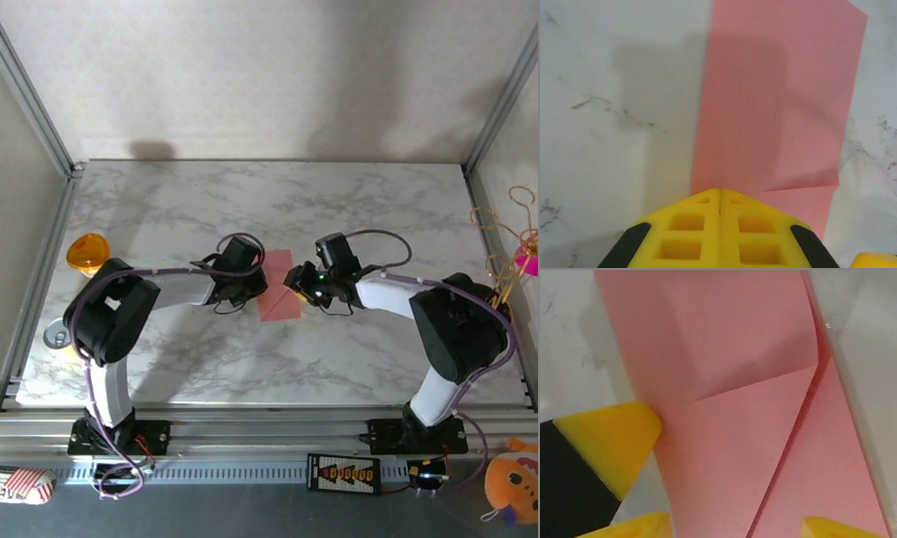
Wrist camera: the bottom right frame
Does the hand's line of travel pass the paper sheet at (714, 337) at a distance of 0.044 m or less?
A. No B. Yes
B.
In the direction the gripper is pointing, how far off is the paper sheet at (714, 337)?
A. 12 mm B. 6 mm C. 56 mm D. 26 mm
C.
